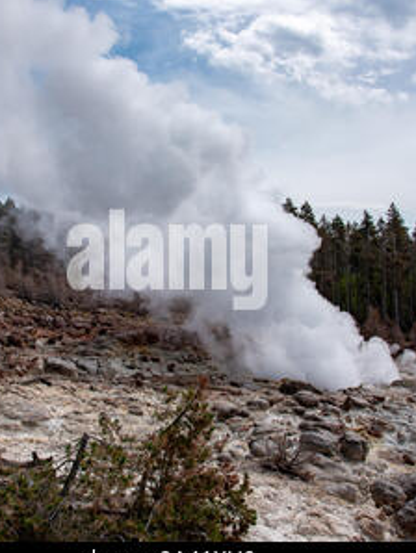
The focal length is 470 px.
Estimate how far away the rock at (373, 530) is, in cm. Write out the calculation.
Opposite edges: (358, 529), (385, 529)
True size ≈ 34.4 cm
Size in the image = 385 − 358 = 27 px
Distance = focal length × true size / size in the image = 470 × 34.4 / 27 = 598.8 cm
